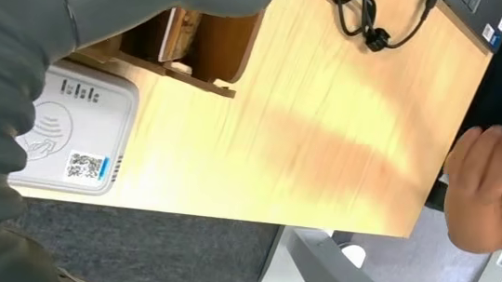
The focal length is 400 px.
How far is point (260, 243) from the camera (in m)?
1.64
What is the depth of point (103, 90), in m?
0.27
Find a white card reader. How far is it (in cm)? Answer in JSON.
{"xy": [76, 128], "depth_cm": 26.6}
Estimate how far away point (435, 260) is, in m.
2.82
